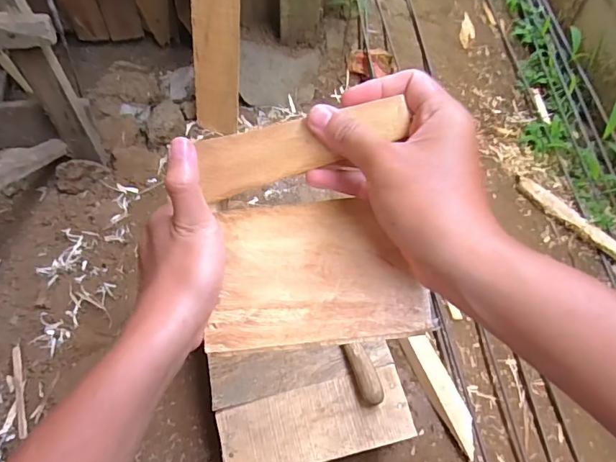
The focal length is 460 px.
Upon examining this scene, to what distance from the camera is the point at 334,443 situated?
1.817ft

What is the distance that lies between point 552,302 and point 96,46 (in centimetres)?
123.2

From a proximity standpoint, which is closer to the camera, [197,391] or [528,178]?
[197,391]

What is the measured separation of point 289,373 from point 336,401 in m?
0.068

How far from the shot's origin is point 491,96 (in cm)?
124.0

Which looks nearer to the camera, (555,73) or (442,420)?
(442,420)

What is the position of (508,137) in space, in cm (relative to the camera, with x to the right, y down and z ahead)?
(49.4, -23.2, 116.4)

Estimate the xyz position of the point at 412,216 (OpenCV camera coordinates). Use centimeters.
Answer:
(5.5, -0.7, 24.8)

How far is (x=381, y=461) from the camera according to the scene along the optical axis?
24.84 inches

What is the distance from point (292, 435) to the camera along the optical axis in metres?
0.559

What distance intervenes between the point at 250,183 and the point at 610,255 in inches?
34.27

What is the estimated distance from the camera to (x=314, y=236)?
12.77 inches

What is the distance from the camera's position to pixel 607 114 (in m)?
1.100

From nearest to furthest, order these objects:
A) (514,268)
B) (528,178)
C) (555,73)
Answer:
1. (514,268)
2. (528,178)
3. (555,73)

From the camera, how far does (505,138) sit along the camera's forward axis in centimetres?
116.0

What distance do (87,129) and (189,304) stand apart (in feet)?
2.424

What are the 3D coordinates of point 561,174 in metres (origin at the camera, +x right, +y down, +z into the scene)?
(0.578, -0.129, 1.081)

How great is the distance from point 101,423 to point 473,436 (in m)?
0.597

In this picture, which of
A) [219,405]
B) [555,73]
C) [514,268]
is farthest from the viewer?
[555,73]

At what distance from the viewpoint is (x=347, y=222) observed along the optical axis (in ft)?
1.066

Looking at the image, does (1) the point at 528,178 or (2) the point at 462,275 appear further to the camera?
(1) the point at 528,178

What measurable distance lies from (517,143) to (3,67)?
3.963ft

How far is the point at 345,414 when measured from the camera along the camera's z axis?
0.571m
